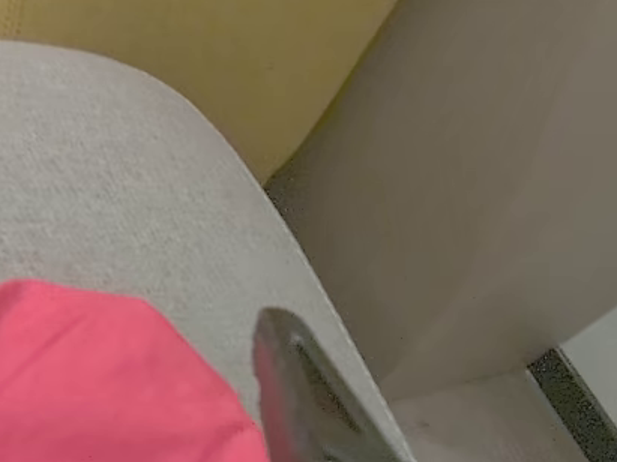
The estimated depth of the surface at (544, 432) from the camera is 839 mm.
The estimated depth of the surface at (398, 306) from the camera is 668 mm.
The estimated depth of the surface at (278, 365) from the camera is 95 mm.
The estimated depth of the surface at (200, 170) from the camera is 326 mm.
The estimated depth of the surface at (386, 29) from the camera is 602 mm.
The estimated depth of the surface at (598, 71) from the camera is 501 mm.
